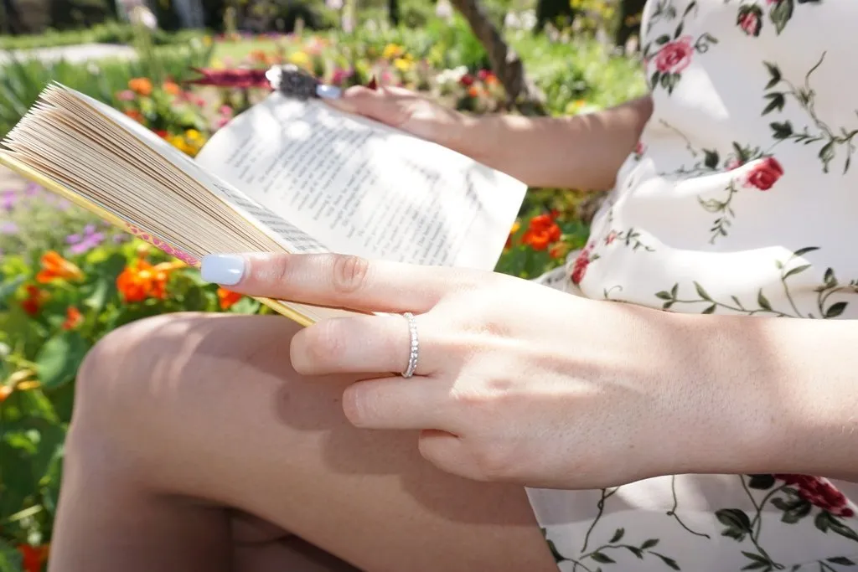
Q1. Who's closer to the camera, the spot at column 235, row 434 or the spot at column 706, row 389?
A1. Between the spot at column 235, row 434 and the spot at column 706, row 389, the one closer to the camera is the spot at column 706, row 389.

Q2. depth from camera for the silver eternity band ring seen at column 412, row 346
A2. The distance from the camera to the silver eternity band ring seen at column 412, row 346 is 241 millimetres.

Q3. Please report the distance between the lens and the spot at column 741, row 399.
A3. The spot at column 741, row 399 sits 241 millimetres from the camera.

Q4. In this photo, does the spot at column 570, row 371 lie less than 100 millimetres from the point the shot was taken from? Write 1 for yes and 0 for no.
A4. 0

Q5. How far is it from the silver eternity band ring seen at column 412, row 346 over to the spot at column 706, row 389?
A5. Straight-line distance, the silver eternity band ring seen at column 412, row 346 to the spot at column 706, row 389: 90 millimetres.

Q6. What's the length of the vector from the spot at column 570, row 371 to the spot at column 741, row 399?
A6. The distance separating the spot at column 570, row 371 and the spot at column 741, row 399 is roughly 52 millimetres.

